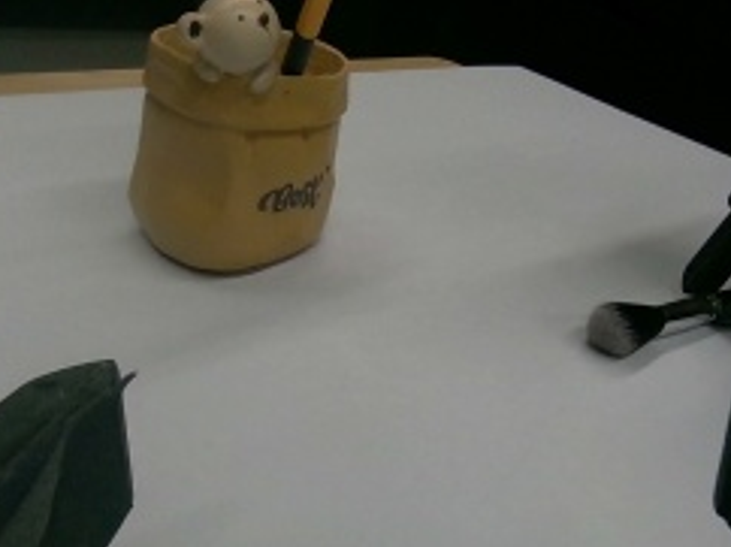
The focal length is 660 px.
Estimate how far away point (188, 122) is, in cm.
23.2
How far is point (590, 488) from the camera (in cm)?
20.8
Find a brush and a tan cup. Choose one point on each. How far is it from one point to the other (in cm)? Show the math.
Brush: pixel (626, 321), depth ≈ 26.4 cm
Tan cup: pixel (234, 161), depth ≈ 23.6 cm
Offset in the image plane ≈ 16.3 cm
Depth offset = 26.4 - 23.6 = 2.8 cm
Straight-line distance = √(offset in the image plane² + depth offset²) = √(16.3² + 2.8²) = 16.5 cm
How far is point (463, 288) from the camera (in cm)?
29.2
